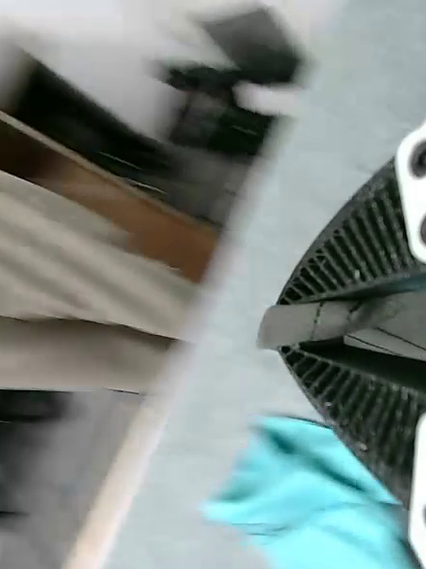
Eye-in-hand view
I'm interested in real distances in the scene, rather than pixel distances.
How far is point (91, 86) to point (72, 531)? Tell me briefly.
Looks like 64.9 inches.
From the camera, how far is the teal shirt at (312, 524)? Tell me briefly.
Looks like 16.4 inches.
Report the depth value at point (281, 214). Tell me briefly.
Depth: 22.1 inches.
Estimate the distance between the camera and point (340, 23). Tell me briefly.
22.3 inches or so.
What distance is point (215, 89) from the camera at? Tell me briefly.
About 59.7 inches from the camera.
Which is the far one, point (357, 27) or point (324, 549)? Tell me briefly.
Point (357, 27) is the more distant one.
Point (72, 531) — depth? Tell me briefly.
67.9 inches, roughly.
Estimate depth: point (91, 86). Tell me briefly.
Roughly 57.0 inches from the viewpoint.
